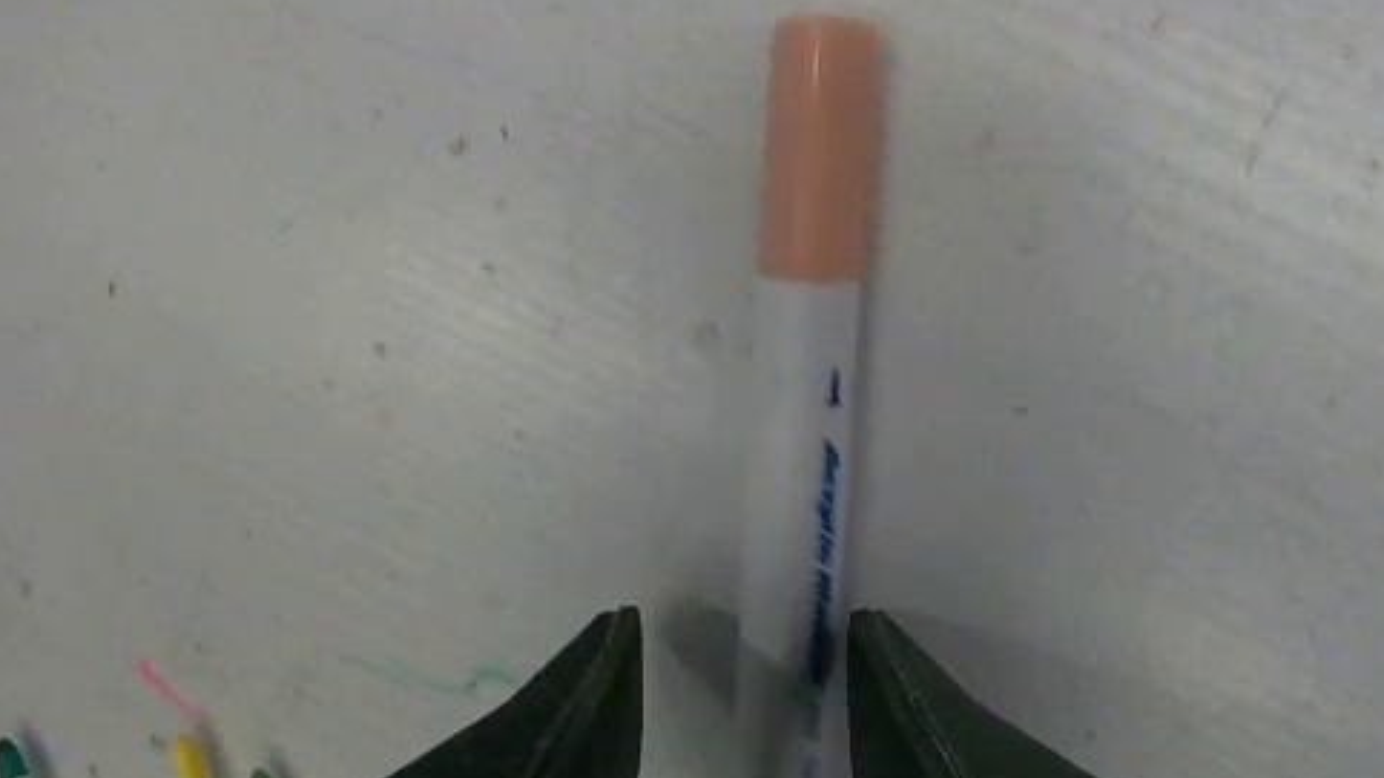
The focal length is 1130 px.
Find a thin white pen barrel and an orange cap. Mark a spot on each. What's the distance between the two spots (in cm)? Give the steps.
Thin white pen barrel: at (791, 618), depth ≈ 14.8 cm
Orange cap: at (828, 58), depth ≈ 13.1 cm
Difference across the image ≈ 6.8 cm
Depth difference = 14.8 − 13.1 = 1.7 cm
Distance = √(difference across the image² + depth difference²) = √(6.8² + 1.7²) = 7.0 cm
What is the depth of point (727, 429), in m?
0.151
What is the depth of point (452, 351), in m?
0.156
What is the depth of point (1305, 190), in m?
0.129
